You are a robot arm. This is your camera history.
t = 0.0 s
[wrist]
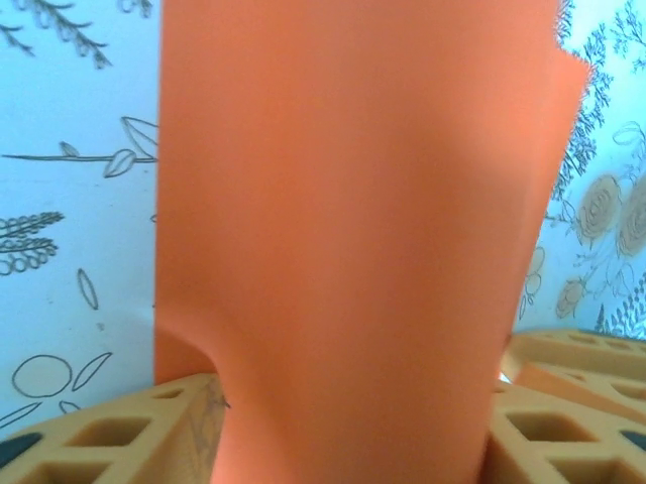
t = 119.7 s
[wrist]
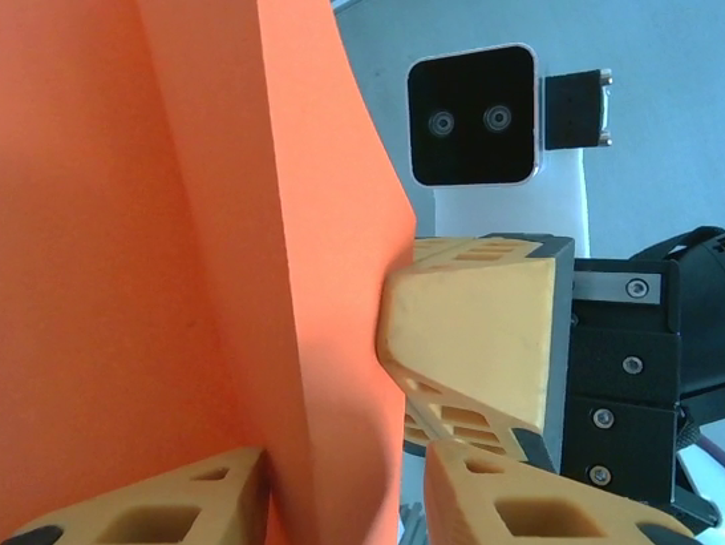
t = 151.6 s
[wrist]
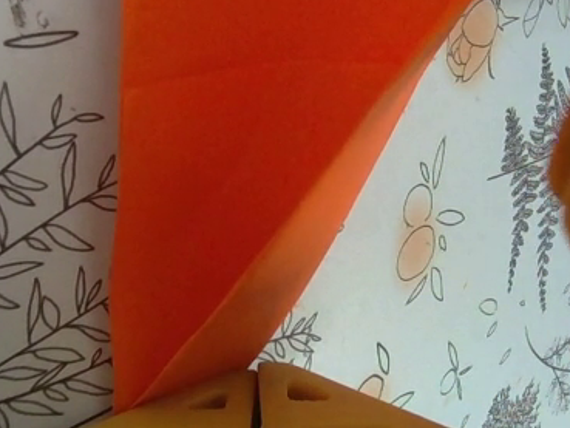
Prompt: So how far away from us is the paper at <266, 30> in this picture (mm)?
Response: 69 millimetres

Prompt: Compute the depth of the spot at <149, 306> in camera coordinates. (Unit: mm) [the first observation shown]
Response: 81 millimetres

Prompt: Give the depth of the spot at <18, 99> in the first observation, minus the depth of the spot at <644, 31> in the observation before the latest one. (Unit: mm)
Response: -573 millimetres

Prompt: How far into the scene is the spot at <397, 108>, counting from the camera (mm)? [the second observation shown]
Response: 729 millimetres

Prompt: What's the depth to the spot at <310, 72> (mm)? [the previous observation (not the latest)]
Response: 77 millimetres

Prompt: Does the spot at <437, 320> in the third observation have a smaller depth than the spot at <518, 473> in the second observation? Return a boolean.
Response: False

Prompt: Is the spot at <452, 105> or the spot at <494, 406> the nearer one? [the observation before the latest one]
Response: The spot at <494, 406>

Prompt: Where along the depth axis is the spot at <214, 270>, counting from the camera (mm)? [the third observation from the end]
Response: 83 millimetres

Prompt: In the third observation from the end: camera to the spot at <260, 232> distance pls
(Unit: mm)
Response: 81 millimetres

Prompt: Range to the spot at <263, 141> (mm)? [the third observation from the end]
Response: 77 millimetres

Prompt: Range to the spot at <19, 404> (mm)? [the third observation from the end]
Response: 74 millimetres

